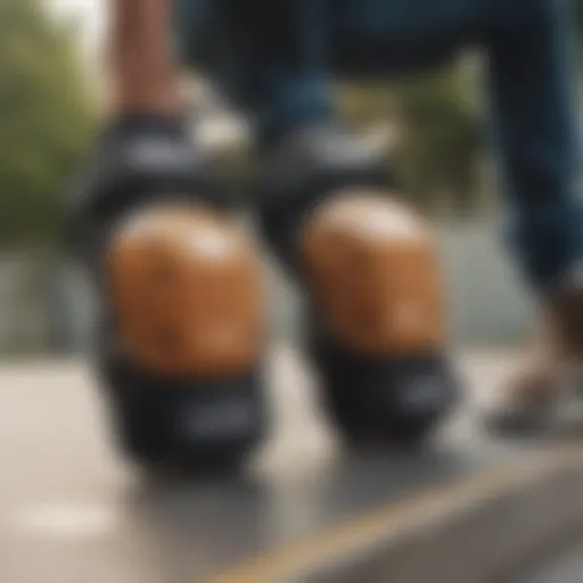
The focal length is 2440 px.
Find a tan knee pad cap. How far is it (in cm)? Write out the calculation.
Position in the image: (187, 293)
Endpoints: (146, 211), (226, 372)
Apparent size = sqrt((226 - 146)^2 + (372 - 211)^2) = 180 px
Physical size ≈ 14.5 cm
Distance from the camera = focal length * physical size / apparent size = 2440 * 14.5 / 180 = 196.6 cm
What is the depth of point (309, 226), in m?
2.04
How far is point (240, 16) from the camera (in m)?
2.12
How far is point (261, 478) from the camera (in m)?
1.98
